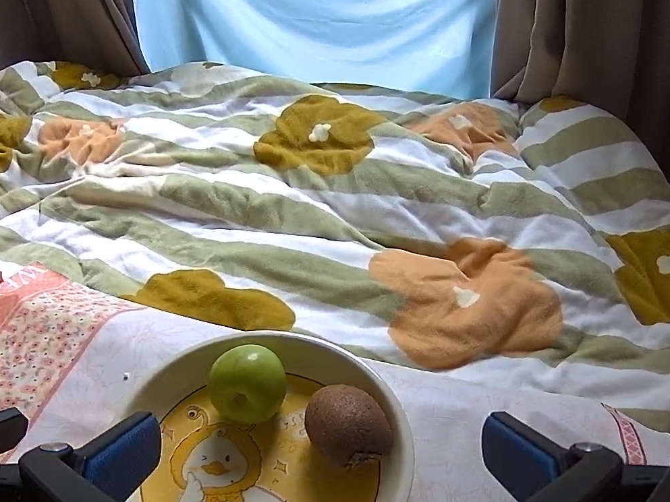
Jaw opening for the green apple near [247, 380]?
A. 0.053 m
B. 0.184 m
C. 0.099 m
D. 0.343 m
A. 0.053 m
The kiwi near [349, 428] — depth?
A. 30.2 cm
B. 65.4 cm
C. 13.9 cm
A. 30.2 cm
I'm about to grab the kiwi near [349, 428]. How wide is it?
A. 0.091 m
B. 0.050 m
B. 0.050 m
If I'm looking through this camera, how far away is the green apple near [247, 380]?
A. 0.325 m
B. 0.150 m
A. 0.325 m
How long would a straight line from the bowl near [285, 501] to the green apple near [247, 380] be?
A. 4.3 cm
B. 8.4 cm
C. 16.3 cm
B. 8.4 cm
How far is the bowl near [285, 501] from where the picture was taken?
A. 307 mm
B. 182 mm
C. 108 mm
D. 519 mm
A. 307 mm
